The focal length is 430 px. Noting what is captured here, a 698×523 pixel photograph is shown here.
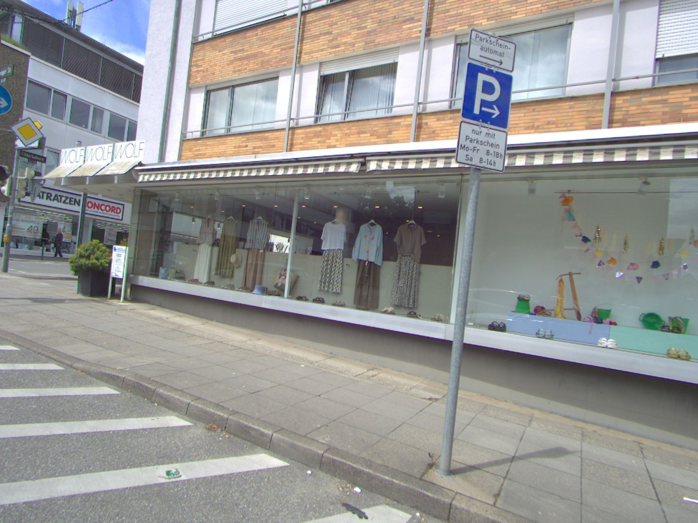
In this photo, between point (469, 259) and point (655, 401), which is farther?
point (469, 259)

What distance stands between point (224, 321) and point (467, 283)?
15.4ft

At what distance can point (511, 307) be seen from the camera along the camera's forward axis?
6686 millimetres

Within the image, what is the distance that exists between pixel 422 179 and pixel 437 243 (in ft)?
33.4

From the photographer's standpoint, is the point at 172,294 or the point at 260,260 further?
the point at 172,294

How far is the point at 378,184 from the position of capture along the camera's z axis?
6786 mm

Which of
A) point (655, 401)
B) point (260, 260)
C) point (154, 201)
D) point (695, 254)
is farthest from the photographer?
point (154, 201)

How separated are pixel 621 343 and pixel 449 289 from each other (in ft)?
7.59

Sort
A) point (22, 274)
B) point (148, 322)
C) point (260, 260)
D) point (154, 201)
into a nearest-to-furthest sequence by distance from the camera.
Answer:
point (148, 322)
point (260, 260)
point (154, 201)
point (22, 274)

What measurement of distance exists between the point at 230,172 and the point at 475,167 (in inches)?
214

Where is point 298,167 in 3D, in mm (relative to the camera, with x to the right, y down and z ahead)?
(-810, -1438, 6842)

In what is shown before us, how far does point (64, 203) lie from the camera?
25.4 metres

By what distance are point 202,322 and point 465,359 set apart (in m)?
5.03

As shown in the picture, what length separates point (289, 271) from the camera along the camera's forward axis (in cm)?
797

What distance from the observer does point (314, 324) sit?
724cm

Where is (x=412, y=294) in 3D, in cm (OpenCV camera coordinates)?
(101, 52, 700)

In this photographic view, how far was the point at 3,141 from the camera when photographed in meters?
22.4

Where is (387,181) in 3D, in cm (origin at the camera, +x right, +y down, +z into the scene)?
(58, -119, 670)

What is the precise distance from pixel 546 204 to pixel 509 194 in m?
0.54

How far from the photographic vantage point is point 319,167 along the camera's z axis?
21.9ft

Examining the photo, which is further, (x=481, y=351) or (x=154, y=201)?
(x=154, y=201)

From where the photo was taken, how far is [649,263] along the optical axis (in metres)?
5.88

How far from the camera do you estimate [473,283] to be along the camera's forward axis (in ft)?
21.2
